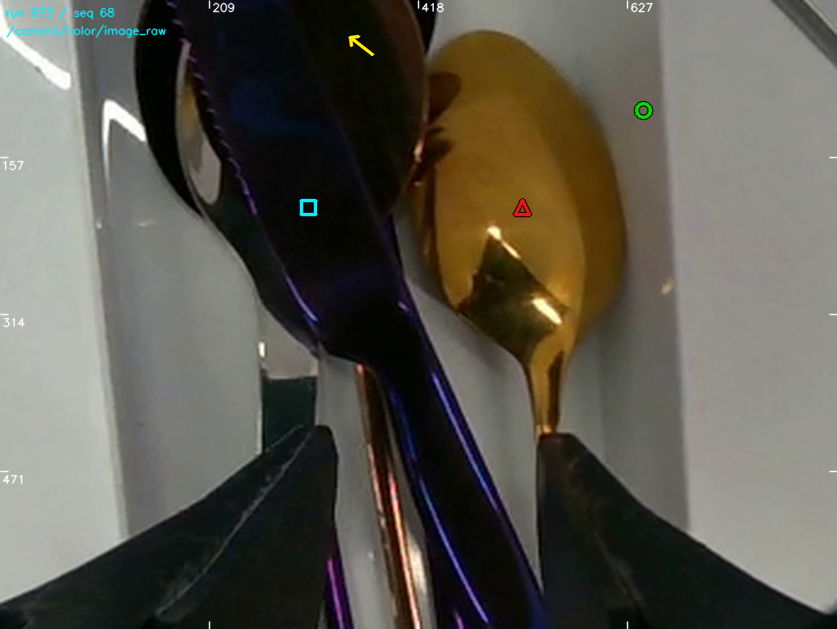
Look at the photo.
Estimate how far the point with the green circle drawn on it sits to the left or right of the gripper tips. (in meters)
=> Right by 0.039 metres.
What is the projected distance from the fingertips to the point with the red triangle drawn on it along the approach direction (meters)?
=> About 0.057 metres.
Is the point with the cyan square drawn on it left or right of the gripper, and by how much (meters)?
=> Left by 0.020 metres.
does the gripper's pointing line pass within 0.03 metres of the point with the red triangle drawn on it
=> Yep.
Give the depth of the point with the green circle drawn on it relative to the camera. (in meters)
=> About 0.181 metres.
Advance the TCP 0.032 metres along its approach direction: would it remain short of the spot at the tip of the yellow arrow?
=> Yep.
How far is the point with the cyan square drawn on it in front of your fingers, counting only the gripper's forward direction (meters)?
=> About 0.029 metres.
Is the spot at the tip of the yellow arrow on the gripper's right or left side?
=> Left.
